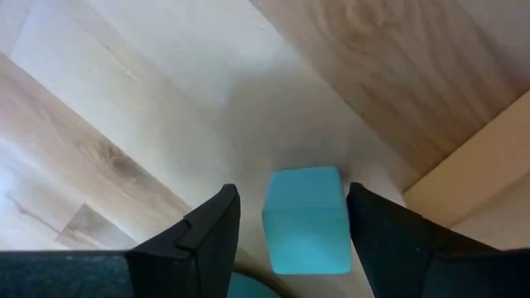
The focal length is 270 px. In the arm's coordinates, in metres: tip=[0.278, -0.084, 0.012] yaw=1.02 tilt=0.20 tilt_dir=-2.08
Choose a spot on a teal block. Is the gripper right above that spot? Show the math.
Teal block: pixel (305, 216)
Going straight down, the gripper lands at: (292, 198)
Offset right in the image ≈ 0.006 m
Offset up in the image ≈ 0.004 m
Image right, in the arm's axes = (cos(yaw), sin(yaw)) = (cos(1.02), sin(1.02)) = (0.523, 0.852)
Image up, in the arm's axes = (-sin(yaw), cos(yaw)) = (-0.852, 0.523)
Move = offset right × image right + offset up × image up = 0.006 × (0.523, 0.852) + 0.004 × (-0.852, 0.523) = (0.000, 0.007) m
Goal = tip + move = (0.278, -0.084) + (0.000, 0.007) = (0.278, -0.077) m
Length of the move = √(0.000² + 0.007²) = 0.007 m
Lined up (within 0.02 m)? 0.007 < 0.02, so yes
